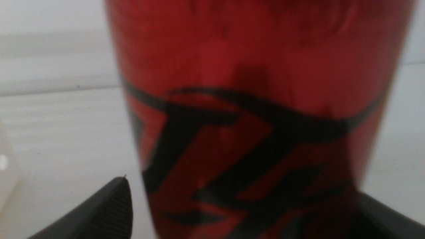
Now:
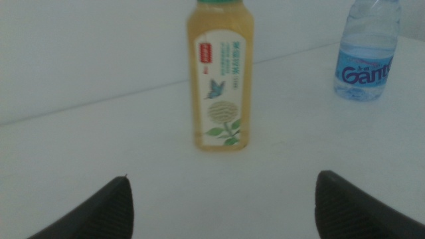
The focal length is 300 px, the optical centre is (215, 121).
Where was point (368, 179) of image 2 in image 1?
out of view
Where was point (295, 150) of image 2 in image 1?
out of view
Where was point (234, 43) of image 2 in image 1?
out of view
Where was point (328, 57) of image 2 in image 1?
out of view
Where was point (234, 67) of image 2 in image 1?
out of view
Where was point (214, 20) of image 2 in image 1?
out of view
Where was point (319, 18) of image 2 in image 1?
out of view
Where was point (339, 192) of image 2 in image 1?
on the gripper
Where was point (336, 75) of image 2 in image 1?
out of view
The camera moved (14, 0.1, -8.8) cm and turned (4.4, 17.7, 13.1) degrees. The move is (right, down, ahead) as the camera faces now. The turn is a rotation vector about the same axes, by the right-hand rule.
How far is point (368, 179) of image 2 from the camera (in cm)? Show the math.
In image 1: out of view, so can't triangulate
Depth by eye ≈ 27.8 cm
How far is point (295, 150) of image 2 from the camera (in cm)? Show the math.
In image 1: out of view, so can't triangulate
Depth by eye ≈ 32.0 cm
